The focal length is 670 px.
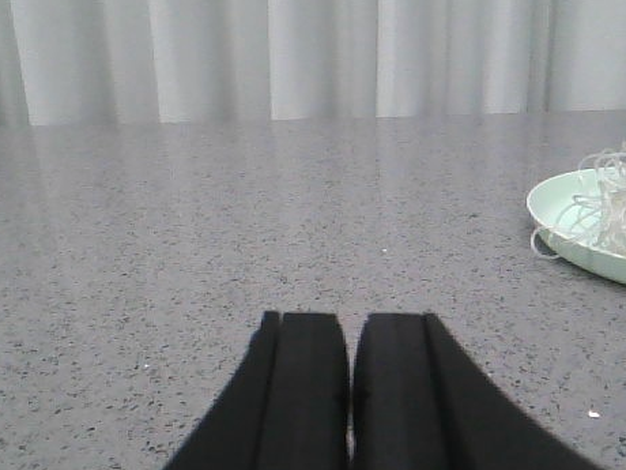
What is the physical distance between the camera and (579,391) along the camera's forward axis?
275 mm

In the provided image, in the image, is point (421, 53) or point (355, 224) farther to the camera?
point (421, 53)

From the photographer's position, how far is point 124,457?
258 mm

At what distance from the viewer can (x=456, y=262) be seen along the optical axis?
397 millimetres

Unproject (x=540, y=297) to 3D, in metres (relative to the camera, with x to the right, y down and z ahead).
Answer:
(0.121, 0.033, 0.350)

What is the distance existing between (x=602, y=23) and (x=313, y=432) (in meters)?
0.781

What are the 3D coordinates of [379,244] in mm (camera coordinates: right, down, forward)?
(43, 6, 428)

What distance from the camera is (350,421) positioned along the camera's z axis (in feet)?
0.316

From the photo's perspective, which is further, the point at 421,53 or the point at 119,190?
the point at 421,53

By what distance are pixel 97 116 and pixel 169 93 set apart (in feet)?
0.325

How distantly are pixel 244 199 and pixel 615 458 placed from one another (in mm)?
347

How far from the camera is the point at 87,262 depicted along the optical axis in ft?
1.407

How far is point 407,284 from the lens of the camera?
0.375 metres

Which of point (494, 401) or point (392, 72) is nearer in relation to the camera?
point (494, 401)

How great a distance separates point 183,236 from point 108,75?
0.421 m

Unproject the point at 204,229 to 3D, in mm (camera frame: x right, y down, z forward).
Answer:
(-75, -4, 471)

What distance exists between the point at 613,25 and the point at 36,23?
2.143 feet

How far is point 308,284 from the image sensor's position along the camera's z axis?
382 mm

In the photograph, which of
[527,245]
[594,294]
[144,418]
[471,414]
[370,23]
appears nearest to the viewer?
[471,414]

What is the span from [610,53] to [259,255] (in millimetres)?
547

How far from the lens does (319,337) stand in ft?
0.354

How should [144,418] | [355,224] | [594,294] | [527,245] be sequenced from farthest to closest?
[355,224] → [527,245] → [594,294] → [144,418]

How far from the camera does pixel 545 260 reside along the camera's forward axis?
1.285 ft
